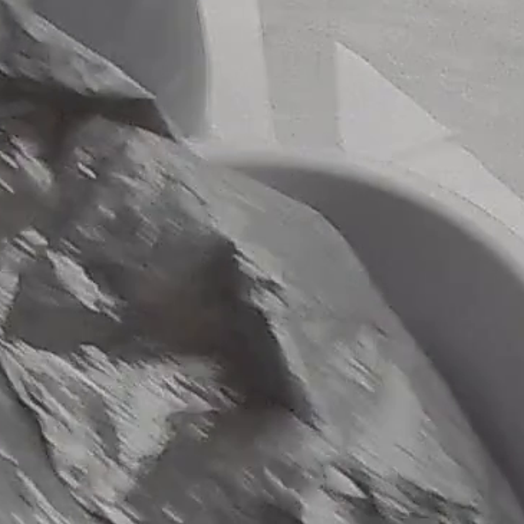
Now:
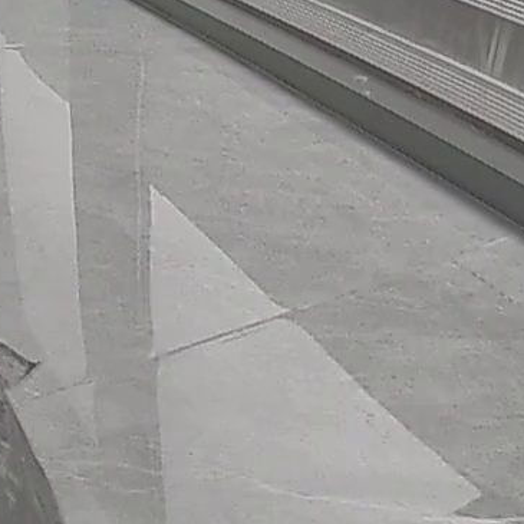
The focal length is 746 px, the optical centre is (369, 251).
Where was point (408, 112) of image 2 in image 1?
out of view
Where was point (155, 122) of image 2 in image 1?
out of view
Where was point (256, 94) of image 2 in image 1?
out of view
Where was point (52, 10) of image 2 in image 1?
out of view
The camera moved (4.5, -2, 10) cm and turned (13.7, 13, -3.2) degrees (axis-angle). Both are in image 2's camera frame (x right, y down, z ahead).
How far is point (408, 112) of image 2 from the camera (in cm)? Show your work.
In image 1: out of view, so can't triangulate
Depth ≈ 89.3 cm
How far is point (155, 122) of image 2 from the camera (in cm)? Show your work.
In image 1: out of view, so can't triangulate
Depth ≈ 88.8 cm
